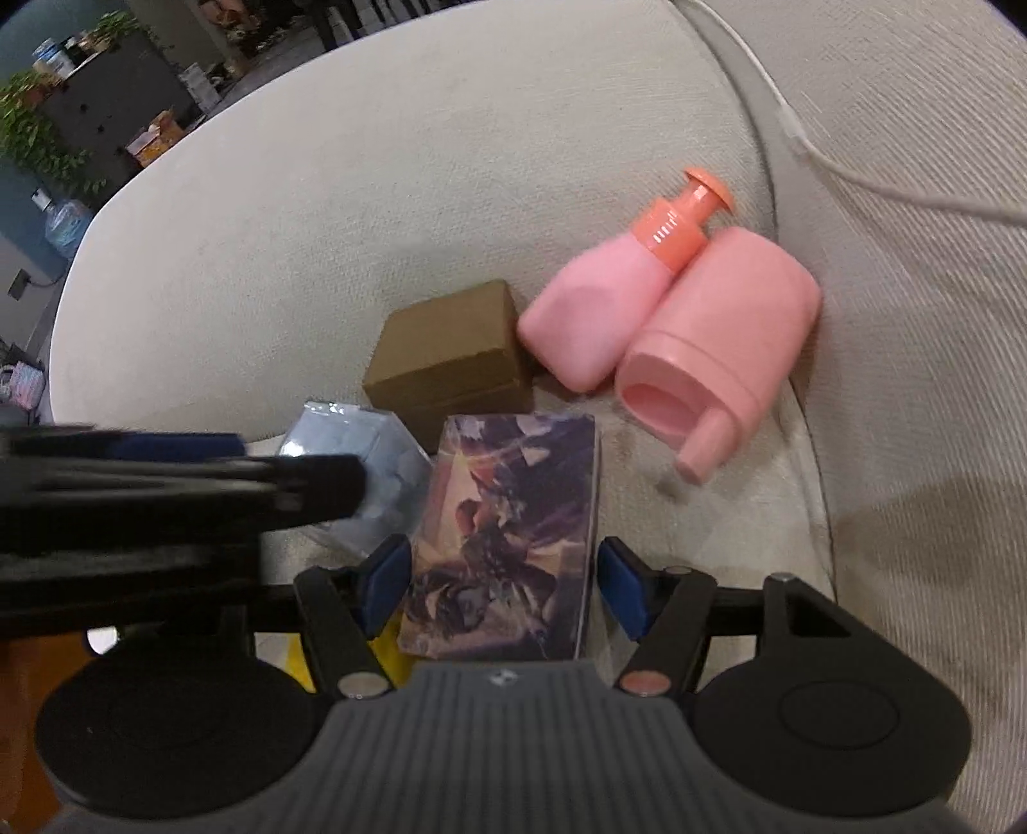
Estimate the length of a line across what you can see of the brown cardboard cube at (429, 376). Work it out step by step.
True size ≈ 6.5 cm
Edges: (367, 395), (521, 349)
Size in the image = sqrt((521 - 367)^2 + (395 - 349)^2) = 161 px
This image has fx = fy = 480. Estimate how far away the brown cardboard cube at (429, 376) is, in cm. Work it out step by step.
Depth = focal length * true size / size in the image = 480 * 6.5 / 161 = 19.4 cm
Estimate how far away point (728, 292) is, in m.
0.156
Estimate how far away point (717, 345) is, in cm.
15.0
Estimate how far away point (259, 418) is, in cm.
25.5
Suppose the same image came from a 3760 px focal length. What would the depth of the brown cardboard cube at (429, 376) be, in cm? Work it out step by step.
Depth = focal length * true size / size in the image = 3760 * 6.5 / 161 = 151.8 cm
